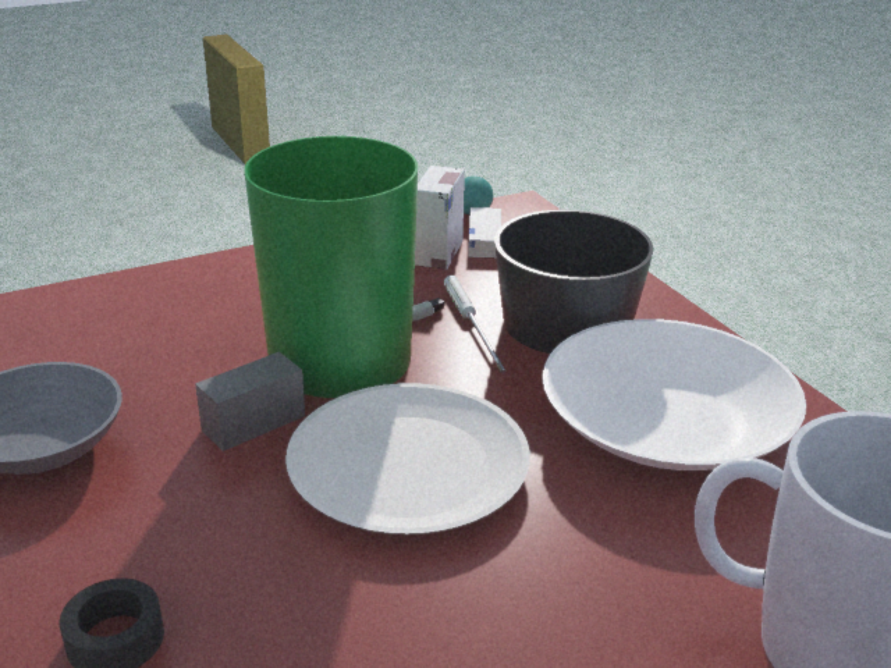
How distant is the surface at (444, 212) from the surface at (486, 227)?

2.8 inches

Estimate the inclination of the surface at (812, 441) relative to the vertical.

0 deg

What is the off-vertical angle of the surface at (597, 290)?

6 deg

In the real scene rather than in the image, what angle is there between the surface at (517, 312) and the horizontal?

82 deg

